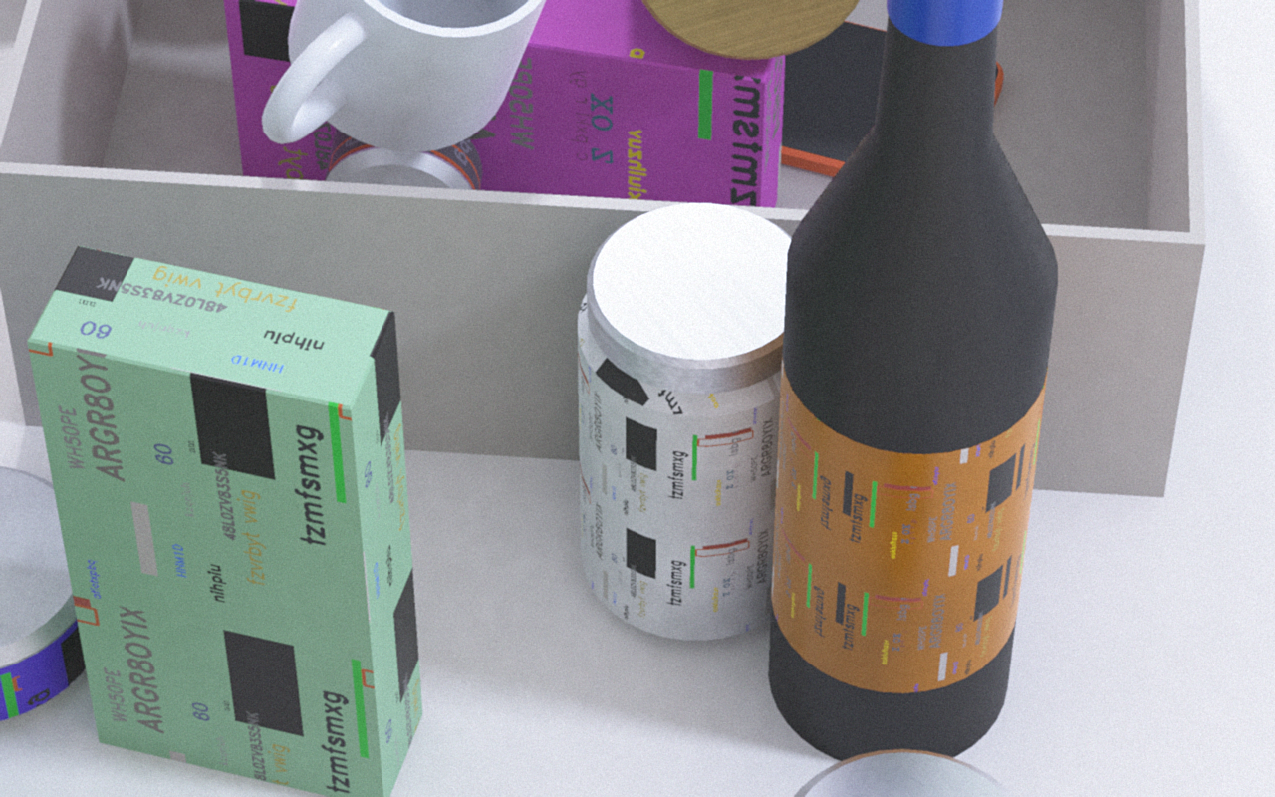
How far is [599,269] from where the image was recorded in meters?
1.113

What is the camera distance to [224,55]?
4.477ft

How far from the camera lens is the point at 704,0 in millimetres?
1201

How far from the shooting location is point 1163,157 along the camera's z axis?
1256 millimetres

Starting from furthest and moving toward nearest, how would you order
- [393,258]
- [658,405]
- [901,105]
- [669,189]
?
[669,189]
[393,258]
[658,405]
[901,105]

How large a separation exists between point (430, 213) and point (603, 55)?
0.110 metres

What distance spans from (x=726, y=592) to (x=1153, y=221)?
225mm

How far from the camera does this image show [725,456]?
3.659ft

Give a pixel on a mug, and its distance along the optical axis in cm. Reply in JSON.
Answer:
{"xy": [398, 69], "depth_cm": 116.7}

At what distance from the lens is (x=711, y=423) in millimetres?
1103

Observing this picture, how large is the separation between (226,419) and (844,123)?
37.4cm

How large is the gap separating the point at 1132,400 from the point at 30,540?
353 millimetres

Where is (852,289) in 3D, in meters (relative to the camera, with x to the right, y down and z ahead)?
(0.058, -0.030, 1.014)

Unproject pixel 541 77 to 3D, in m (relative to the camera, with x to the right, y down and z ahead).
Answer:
(-0.032, -0.108, 1.248)

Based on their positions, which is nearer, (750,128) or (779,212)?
(779,212)

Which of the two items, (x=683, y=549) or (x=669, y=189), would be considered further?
(x=669, y=189)

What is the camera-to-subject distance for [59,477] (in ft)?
3.491

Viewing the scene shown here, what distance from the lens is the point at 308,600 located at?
3.525 feet
